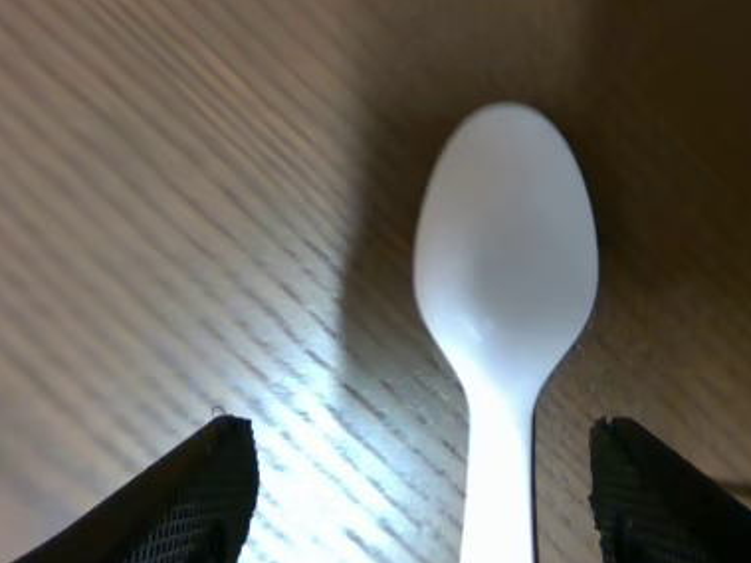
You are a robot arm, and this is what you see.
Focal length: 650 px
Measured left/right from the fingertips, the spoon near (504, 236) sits 1.7 centimetres right.
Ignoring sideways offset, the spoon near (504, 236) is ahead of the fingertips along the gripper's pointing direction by 3.0 centimetres.
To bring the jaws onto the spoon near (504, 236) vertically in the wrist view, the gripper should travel 2.1 centimetres up.
